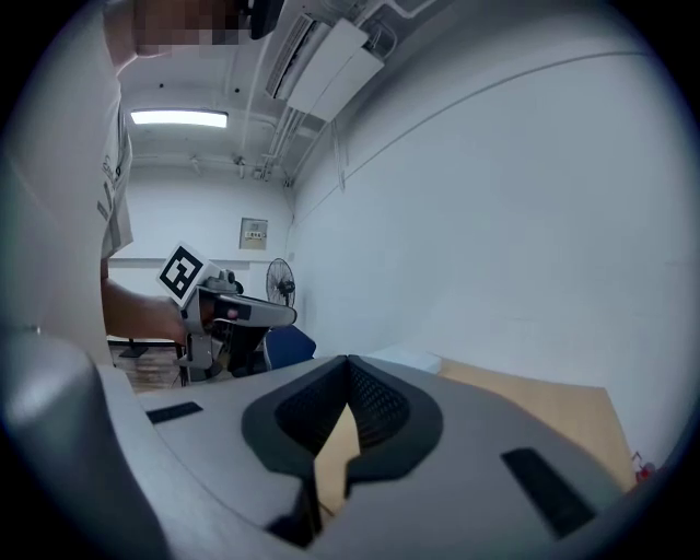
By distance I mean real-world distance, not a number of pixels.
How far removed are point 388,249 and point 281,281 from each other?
1.589 metres

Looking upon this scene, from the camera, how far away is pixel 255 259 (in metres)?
2.627

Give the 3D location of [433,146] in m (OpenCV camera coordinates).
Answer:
(0.477, -0.735, 0.733)

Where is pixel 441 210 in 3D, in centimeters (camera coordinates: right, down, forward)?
(46.4, -32.8, 74.1)

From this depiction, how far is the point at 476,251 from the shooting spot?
0.609 meters

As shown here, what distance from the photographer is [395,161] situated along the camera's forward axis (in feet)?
3.195

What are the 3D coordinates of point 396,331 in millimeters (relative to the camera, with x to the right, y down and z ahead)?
(293, 355, 979)

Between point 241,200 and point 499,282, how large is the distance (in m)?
3.430

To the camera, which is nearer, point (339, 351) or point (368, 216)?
point (368, 216)

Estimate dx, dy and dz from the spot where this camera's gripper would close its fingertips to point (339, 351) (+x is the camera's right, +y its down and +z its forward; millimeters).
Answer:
(-91, 699, 1426)

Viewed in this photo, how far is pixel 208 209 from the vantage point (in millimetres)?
2147

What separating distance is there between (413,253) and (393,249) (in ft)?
0.522

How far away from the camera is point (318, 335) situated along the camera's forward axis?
190.7 cm

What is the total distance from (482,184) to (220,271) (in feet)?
3.089

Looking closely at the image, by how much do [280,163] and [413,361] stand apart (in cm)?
313.4

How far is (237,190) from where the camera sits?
2398 millimetres

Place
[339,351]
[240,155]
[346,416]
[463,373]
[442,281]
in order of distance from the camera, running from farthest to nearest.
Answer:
[240,155]
[339,351]
[442,281]
[463,373]
[346,416]

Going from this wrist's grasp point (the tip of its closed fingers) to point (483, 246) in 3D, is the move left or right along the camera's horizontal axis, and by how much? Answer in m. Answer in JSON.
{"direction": "right", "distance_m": 0.577}

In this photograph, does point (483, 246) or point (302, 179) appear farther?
point (302, 179)

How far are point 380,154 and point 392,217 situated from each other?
55.4 cm

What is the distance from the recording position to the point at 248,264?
8.517 ft

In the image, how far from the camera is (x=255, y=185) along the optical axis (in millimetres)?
2558

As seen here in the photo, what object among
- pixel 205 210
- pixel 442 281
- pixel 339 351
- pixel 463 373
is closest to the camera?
pixel 463 373

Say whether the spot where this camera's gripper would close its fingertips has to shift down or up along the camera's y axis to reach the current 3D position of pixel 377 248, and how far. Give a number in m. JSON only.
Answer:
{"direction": "up", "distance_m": 0.238}

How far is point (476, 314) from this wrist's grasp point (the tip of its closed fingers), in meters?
0.756

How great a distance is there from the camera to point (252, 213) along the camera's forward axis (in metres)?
2.566

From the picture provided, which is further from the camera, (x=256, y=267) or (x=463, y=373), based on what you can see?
(x=256, y=267)
